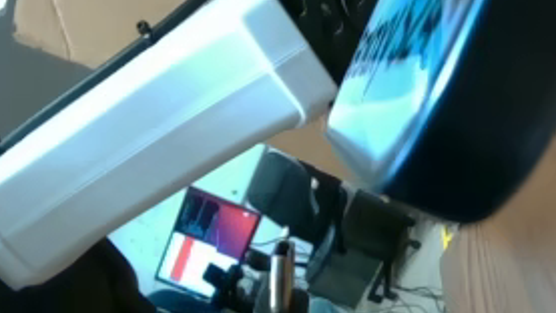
Give me the depth of point x=334, y=89.
23.4 centimeters.
Point x=127, y=27 is how far from the camera?
84.0 centimeters.
Quick one: point x=348, y=43 or point x=490, y=307, which is farther out from the camera?
Point x=490, y=307.
Give me the range from the camera to point x=480, y=273.
76.0 centimeters.
Range to point x=490, y=273?
73.5 centimeters.
